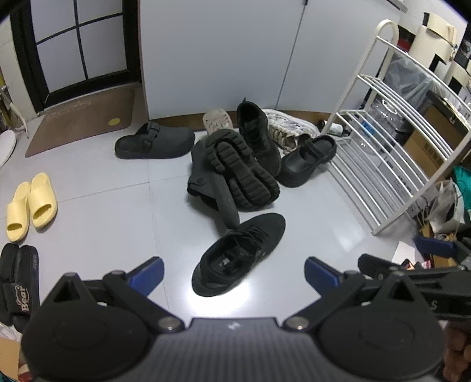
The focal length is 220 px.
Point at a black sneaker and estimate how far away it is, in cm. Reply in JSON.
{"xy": [229, 259], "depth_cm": 49.7}
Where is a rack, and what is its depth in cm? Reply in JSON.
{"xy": [373, 169], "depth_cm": 85.7}
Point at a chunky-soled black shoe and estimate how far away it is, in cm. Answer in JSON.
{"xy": [254, 189], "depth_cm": 57.4}
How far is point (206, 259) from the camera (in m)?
0.46
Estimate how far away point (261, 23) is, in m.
0.47
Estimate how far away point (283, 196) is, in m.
0.69
